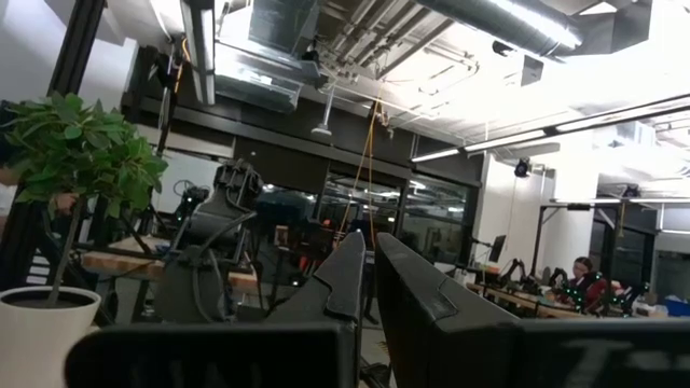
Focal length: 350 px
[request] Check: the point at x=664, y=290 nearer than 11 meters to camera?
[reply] yes
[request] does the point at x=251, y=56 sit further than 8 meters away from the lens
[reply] no
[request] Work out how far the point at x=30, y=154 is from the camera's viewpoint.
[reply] Measured from the camera, the point at x=30, y=154 is 0.56 meters away.
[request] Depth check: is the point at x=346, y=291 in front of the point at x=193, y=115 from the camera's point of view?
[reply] yes
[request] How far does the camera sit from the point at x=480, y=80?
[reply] Seen from the camera, the point at x=480, y=80 lies at a depth of 3.81 meters.
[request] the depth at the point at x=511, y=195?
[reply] Relative to the camera, the point at x=511, y=195 sits at a depth of 5.31 meters.
